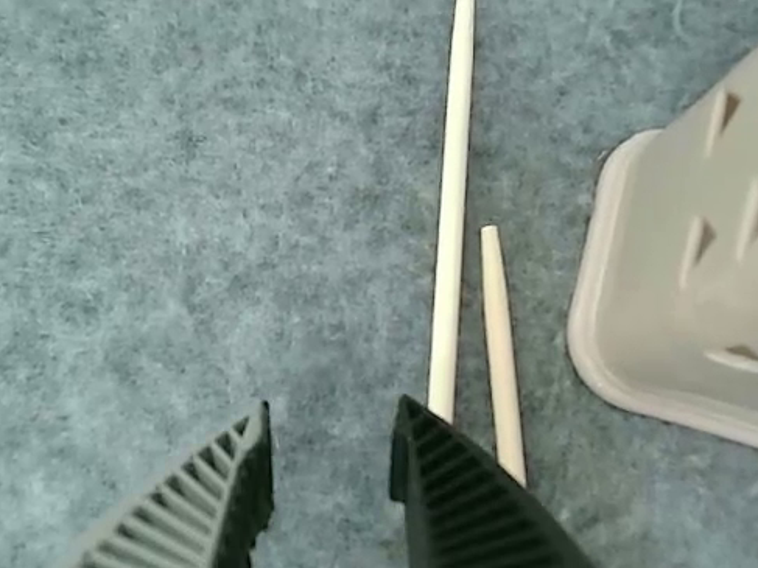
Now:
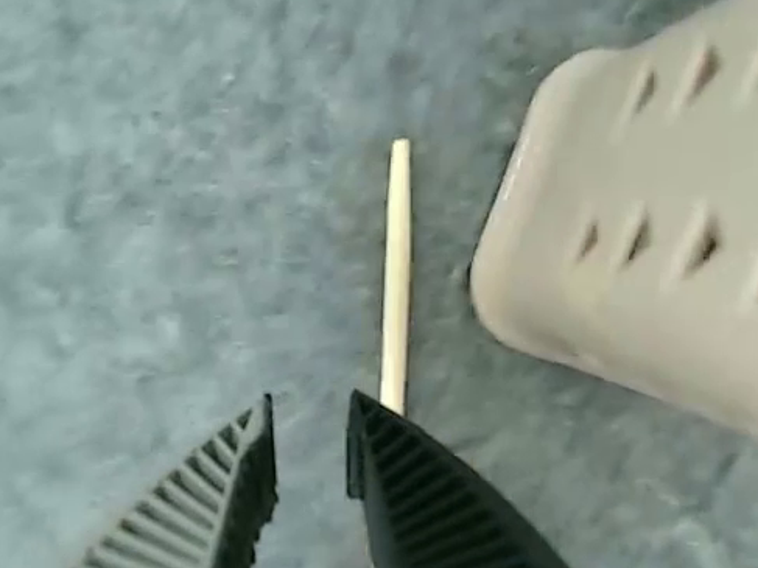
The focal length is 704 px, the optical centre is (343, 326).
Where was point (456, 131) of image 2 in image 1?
[542, 209]
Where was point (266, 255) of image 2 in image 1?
[374, 330]
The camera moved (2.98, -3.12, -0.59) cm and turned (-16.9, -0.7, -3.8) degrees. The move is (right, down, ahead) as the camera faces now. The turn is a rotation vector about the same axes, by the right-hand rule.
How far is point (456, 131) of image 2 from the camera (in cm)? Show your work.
Same point in image 1: (542, 209)
Lens distortion: small
Without the rotation = (542, 209) rotated by (16.9, 0.7, 3.8) degrees = (587, -7)
Disparity in y = -7 - 131 = -138 px
Pixels from centre = -7 - 326 = -333 px
Depth = (focal length · move down - pixels from centre · move ahead) / disparity = (704 · (-3.12) - (-333) · (-0.59)) / (-138) = (-2196.48 - 196.47) / (-138) = -2392.95 / (-138) = 17.3 cm
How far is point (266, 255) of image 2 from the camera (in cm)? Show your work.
Same point in image 1: (374, 330)
Lens distortion: small
Without the rotation = (374, 330) rotated by (16.9, 0.7, 3.8) degrees = (391, 119)
Disparity in y = 119 - 255 = -136 px
Pixels from centre = 119 - 326 = -207 px
Depth = (focal length · move down - pixels from centre · move ahead) / disparity = (704 · (-3.12) - (-207) · (-0.59)) / (-136) = (-2196.48 - 122.13) / (-136) = -2318.61 / (-136) = 17.0 cm
